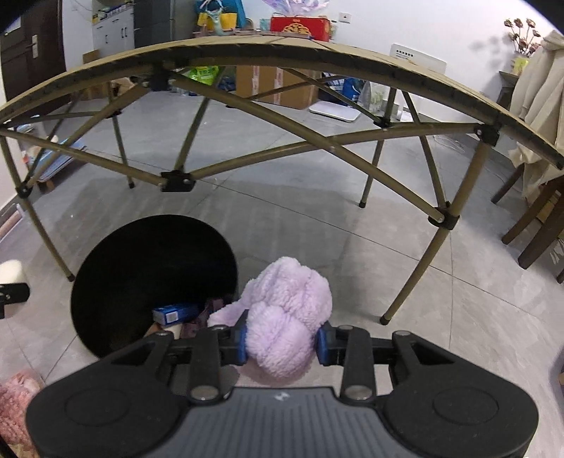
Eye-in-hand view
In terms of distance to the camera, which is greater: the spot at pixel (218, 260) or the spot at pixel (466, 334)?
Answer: The spot at pixel (466, 334)
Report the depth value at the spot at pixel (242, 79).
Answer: 1.49 m
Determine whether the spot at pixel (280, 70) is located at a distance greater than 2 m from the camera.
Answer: Nope
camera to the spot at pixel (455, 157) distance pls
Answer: 1.35 m
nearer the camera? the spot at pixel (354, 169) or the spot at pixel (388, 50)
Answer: The spot at pixel (354, 169)
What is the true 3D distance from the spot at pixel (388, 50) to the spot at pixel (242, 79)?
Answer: 1.13 m
